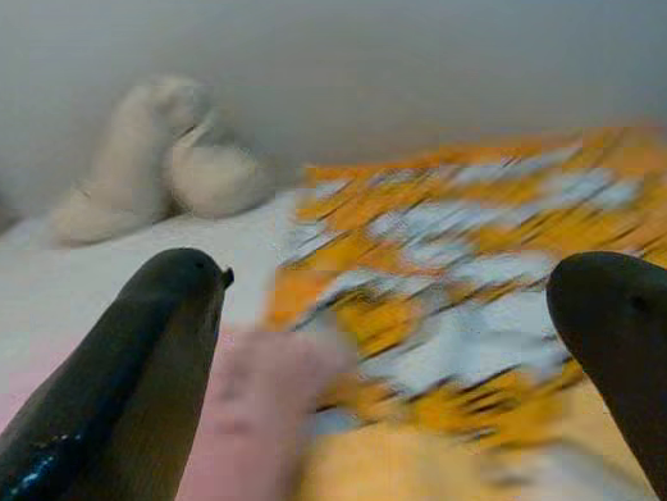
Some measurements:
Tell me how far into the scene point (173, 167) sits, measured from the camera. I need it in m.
1.091
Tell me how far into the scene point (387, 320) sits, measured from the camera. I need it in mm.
557
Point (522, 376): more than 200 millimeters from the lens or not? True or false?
true
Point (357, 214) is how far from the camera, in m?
0.900
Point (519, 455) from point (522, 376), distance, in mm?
98
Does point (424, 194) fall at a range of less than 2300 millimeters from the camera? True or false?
true
